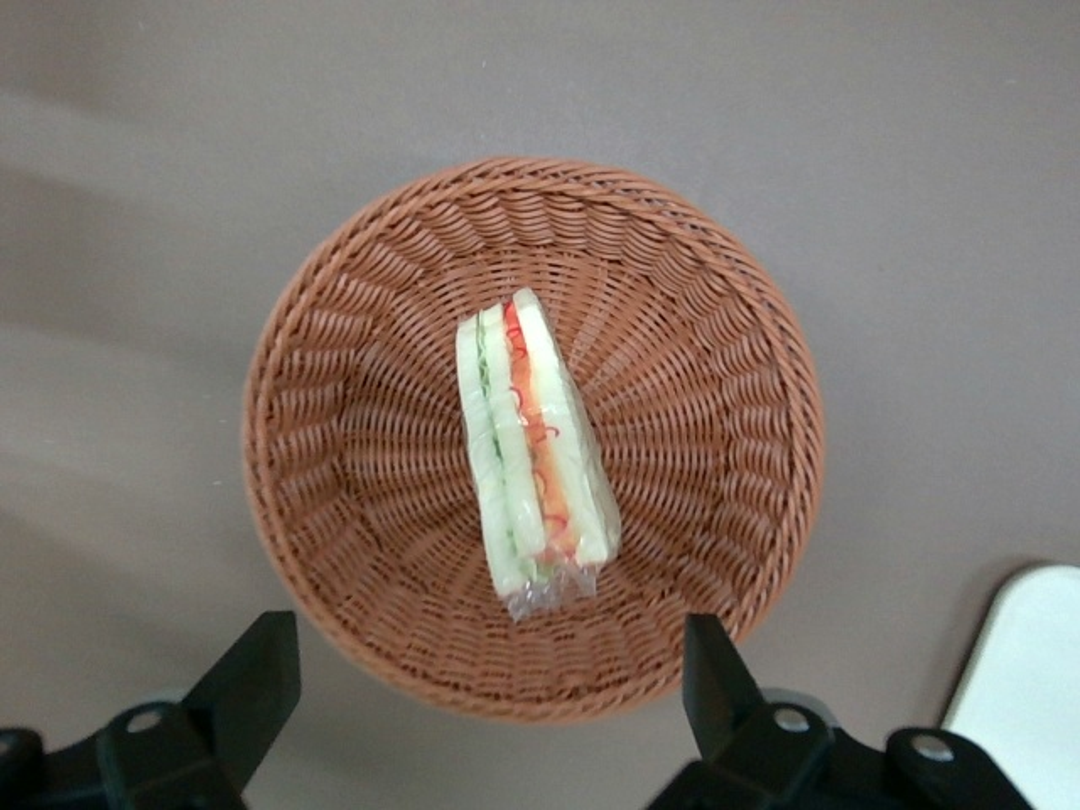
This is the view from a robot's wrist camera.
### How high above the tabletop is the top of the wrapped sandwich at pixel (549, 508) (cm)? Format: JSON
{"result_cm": 12.9}

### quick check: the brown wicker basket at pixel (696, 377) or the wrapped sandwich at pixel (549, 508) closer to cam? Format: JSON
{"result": "wrapped sandwich"}

